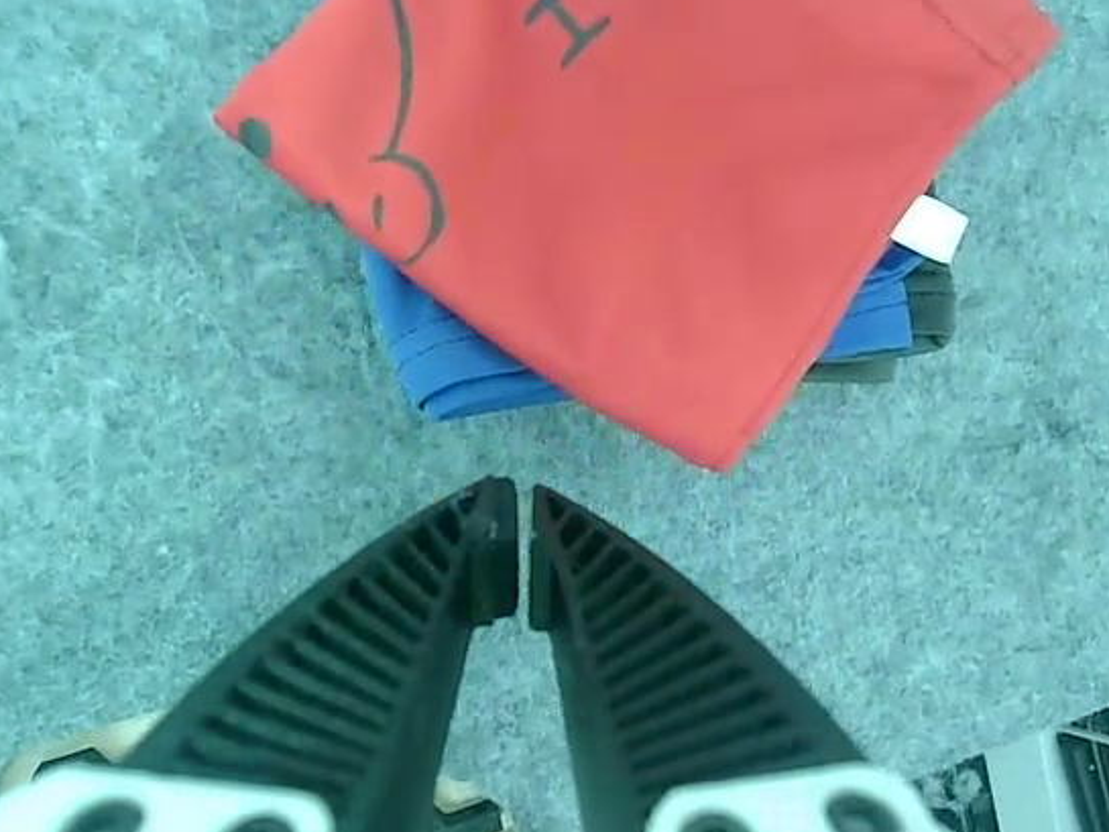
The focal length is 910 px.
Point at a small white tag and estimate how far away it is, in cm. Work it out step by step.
Pixel: (932, 226)
Opposite edges: (904, 215), (959, 242)
Size in pixels = √((959 - 904)² + (242 - 215)²) = 61 px
True size ≈ 1.6 cm
Depth = focal length × true size / size in pixels = 910 × 1.6 / 61 = 23.9 cm
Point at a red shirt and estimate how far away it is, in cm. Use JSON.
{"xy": [637, 112], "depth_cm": 22.7}
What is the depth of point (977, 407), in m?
0.303
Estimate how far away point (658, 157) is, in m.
0.225
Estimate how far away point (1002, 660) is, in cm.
30.9
